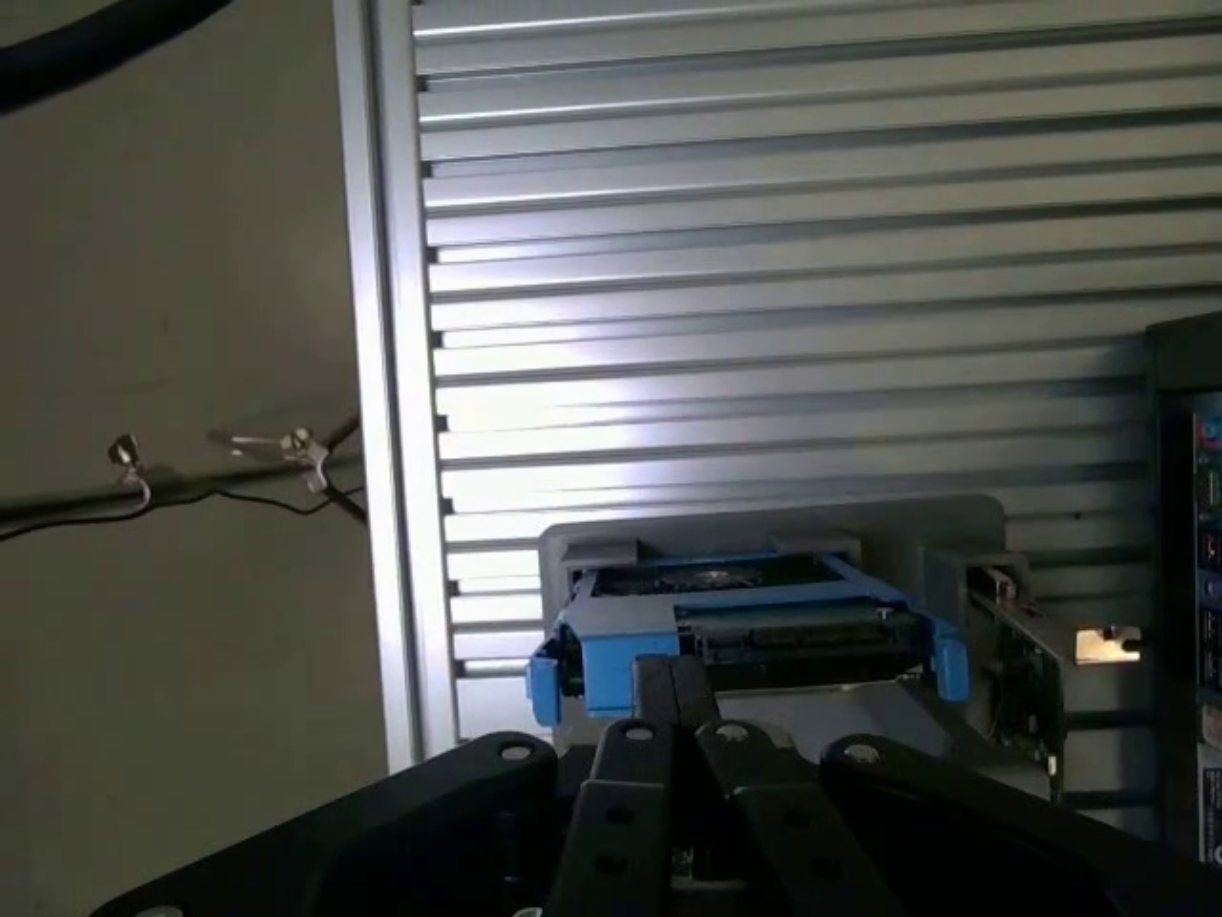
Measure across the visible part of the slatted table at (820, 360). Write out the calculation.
True size: about 33.4 cm
Edge pixels: (434, 360), (1144, 360)
Size in the image = 1144 - 434 = 710 px
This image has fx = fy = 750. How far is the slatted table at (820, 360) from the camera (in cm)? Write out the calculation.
Depth = focal length * true size / size in the image = 750 * 33.4 / 710 = 35.3 cm
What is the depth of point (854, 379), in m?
0.354
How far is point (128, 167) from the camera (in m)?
1.208
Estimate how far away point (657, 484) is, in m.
0.360
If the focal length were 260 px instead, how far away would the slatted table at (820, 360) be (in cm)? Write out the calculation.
Depth = focal length * true size / size in the image = 260 * 33.4 / 710 = 12.2 cm
